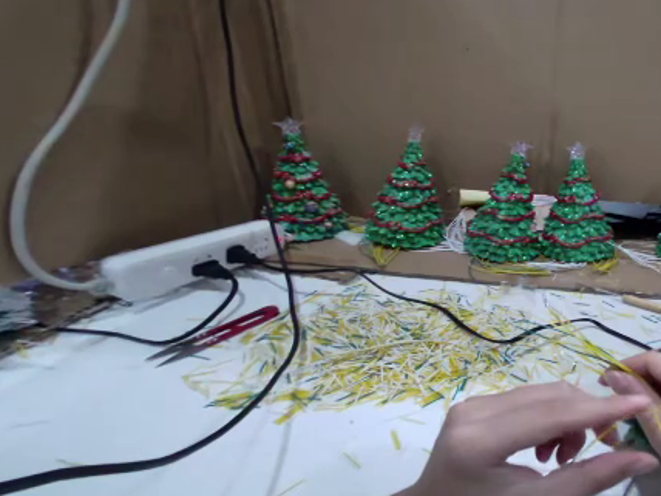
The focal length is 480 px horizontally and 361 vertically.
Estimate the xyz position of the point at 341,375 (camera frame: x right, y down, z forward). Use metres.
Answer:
(0.010, 0.134, 0.428)

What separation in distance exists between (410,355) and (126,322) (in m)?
0.27

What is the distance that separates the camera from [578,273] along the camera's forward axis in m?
0.52

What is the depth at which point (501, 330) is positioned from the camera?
0.44m

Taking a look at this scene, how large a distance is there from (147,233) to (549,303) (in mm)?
418

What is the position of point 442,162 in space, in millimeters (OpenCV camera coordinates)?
(144, -160, 684)

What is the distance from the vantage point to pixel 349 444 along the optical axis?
0.36m

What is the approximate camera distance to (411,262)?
60.3 cm

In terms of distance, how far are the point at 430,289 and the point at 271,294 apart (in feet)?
0.52

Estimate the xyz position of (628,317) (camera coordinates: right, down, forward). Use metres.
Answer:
(0.285, 0.099, 0.431)

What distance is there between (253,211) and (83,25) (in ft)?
0.96

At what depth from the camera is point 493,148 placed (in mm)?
626

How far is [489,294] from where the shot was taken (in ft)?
1.71

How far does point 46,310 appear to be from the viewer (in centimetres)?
60.7

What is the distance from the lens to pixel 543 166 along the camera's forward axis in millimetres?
601

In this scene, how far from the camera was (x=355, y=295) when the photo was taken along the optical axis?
55.7 cm
